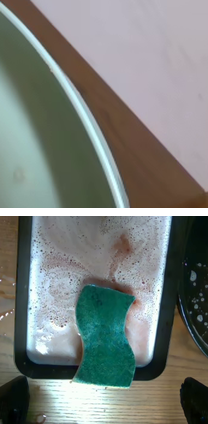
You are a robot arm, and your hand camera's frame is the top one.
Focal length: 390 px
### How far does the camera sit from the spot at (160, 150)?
35.3 inches.

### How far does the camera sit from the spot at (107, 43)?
30.0 inches.

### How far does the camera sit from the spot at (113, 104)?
31.1 inches.

